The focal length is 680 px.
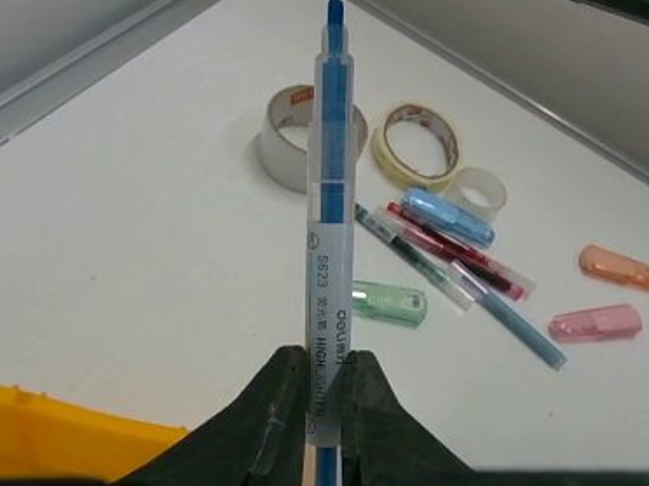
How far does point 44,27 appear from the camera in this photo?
1.947ft

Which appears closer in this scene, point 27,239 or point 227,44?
point 27,239

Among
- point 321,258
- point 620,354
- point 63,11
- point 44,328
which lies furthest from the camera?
point 63,11

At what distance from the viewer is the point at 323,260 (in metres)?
0.14

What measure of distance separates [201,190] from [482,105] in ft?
1.03

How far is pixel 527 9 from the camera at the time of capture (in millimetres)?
737

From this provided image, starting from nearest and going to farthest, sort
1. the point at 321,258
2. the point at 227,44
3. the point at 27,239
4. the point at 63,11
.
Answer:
the point at 321,258 < the point at 27,239 < the point at 63,11 < the point at 227,44

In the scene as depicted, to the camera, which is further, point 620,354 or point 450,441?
point 620,354

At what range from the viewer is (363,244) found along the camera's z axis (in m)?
0.55

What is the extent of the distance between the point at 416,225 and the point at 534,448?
203 mm

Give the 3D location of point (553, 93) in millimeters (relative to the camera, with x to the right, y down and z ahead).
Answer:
(261, -170, 778)

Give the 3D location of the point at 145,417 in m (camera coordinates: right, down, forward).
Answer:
(-0.112, 0.110, 0.426)

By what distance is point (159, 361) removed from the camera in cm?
45.1

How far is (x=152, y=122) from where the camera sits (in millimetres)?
574

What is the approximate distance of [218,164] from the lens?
564 millimetres

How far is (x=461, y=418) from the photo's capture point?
47.9 cm

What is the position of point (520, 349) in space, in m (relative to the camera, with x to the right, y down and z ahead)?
(0.155, 0.084, 0.527)

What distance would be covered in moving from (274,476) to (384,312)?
1.394 ft

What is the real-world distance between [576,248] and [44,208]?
44.4cm

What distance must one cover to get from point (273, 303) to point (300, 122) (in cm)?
18.8

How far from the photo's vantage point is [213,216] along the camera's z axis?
1.744 feet

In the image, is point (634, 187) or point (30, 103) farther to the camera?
point (634, 187)

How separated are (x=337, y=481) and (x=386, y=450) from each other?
59mm
